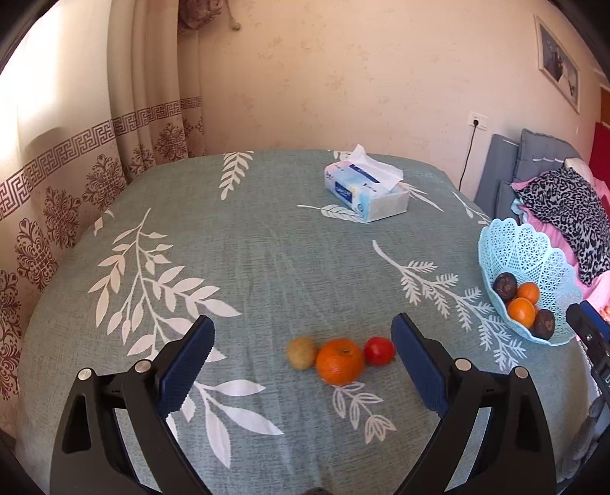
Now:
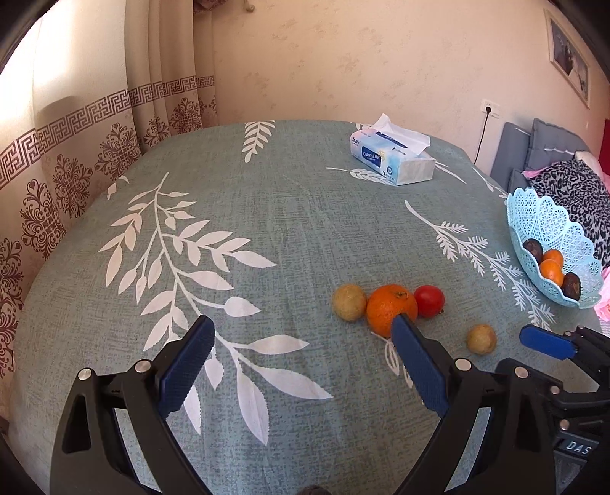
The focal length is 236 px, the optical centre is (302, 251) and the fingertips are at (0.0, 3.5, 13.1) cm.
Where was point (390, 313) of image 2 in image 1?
[335, 368]
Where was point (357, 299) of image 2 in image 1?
[307, 353]
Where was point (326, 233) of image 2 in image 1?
[289, 281]
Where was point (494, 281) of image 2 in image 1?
[458, 322]
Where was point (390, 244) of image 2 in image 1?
[351, 290]
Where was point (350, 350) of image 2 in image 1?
[301, 394]
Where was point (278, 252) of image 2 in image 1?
[244, 301]
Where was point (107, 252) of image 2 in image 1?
[95, 293]
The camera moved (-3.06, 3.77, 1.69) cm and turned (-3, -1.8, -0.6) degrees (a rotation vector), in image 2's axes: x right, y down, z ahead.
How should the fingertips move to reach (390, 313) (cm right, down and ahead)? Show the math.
Match in image 1: (335, 368)
Lens distortion: too large to triangulate
Depth ≈ 14.4 cm
Right of the camera ≈ 5.9 cm
Down from the camera ≈ 4.1 cm
Offset = (right, down, depth) - fingertips = (5.9, 4.1, 14.4) - (0.0, 3.5, 13.1) = (5.9, 0.6, 1.3) cm
If I closed now, would that point be between the fingertips? no
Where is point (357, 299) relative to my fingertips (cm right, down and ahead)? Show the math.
Match in image 1: (307, 353)
Lens distortion: small
Without the rotation = (307, 353) rotated by (3, 1.8, 0.6) degrees = (313, 339)
Disparity in x = 313 - 357 = -44 px
Pixels from centre = 313 - 302 = 11 px
Depth = (focal length · move right - pixels from centre · move ahead) / disparity = (236 · (-3.06) - 11 · 1.69) / (-44) = (-722.16 - 18.59) / (-44) = -740.75 / (-44) = 16.8 cm
Right of the camera ≈ 4.1 cm
Down from the camera ≈ 3.5 cm
Offset = (right, down, depth) - fingertips = (4.1, 3.5, 16.8) - (0.0, 3.5, 13.1) = (4.1, 0.0, 3.7) cm
If I closed now, would that point be between the fingertips? no
